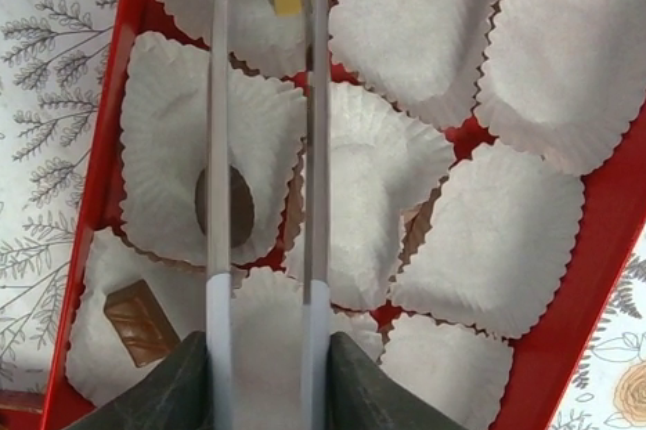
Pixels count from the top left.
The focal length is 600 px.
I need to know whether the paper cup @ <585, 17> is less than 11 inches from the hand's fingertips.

yes

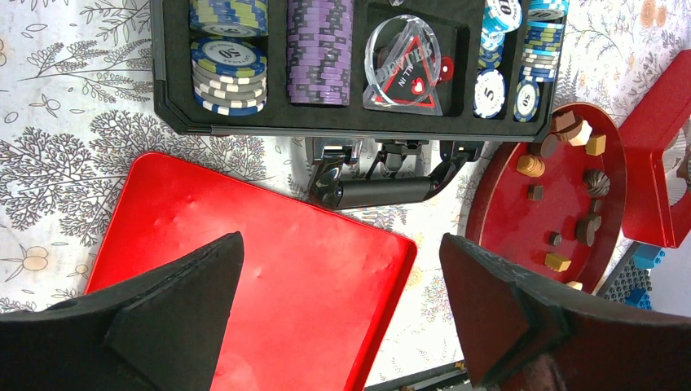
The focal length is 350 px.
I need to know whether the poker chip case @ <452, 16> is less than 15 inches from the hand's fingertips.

yes

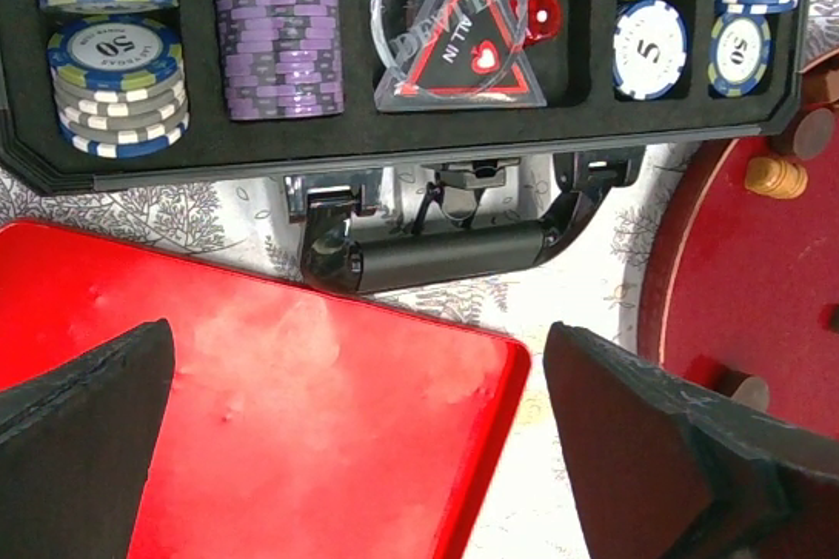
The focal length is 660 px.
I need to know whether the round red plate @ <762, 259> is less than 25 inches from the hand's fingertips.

yes

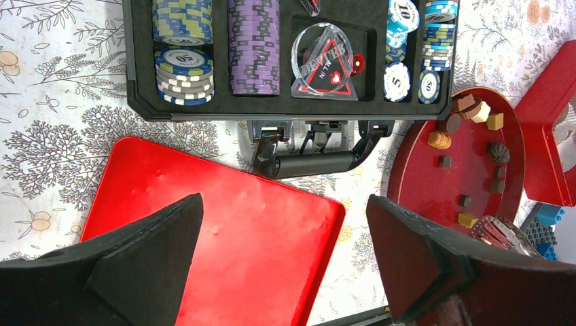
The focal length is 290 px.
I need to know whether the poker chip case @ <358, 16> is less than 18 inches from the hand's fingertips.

yes

